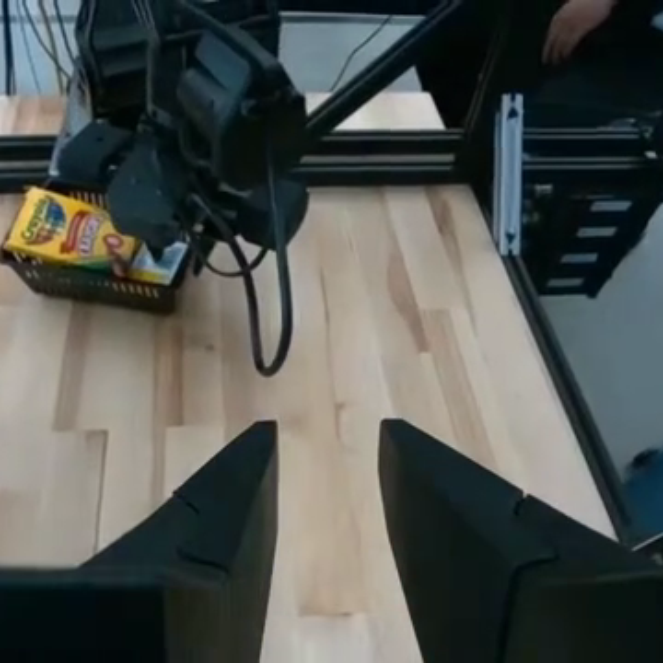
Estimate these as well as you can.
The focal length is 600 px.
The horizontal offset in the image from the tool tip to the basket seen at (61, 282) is 19.4 cm left.
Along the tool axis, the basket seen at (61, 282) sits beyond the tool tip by 39.1 cm.
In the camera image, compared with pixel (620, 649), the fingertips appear higher.
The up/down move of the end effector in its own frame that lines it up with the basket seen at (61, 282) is 7.3 cm down.
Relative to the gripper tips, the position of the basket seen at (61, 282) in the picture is higher.
